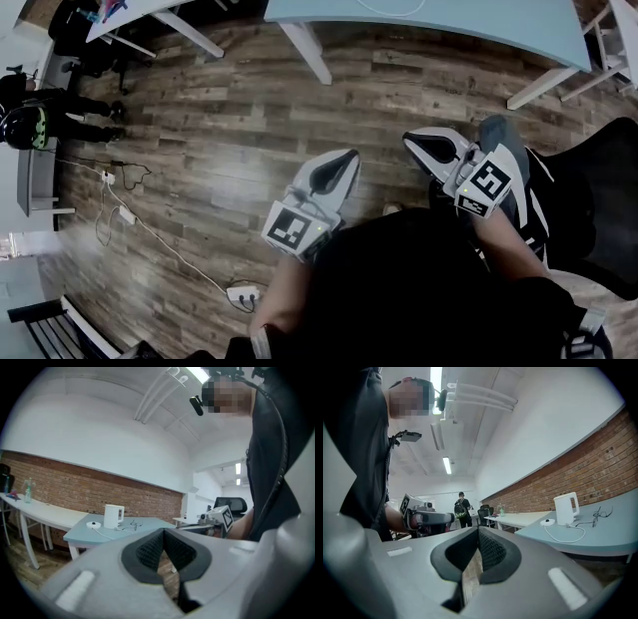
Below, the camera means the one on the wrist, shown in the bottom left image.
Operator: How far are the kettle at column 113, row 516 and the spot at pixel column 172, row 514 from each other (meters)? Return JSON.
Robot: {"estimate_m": 1.52}
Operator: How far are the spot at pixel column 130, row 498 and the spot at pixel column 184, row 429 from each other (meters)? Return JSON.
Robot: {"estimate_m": 2.27}
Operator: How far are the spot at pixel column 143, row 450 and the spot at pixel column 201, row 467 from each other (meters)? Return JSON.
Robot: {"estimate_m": 1.60}
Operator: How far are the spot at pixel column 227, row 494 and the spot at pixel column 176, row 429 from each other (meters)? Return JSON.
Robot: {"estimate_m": 6.17}
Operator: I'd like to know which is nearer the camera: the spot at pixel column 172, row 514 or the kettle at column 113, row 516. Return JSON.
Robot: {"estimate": "kettle at column 113, row 516"}
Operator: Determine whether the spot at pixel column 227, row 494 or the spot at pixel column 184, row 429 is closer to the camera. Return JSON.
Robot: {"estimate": "spot at pixel column 184, row 429"}
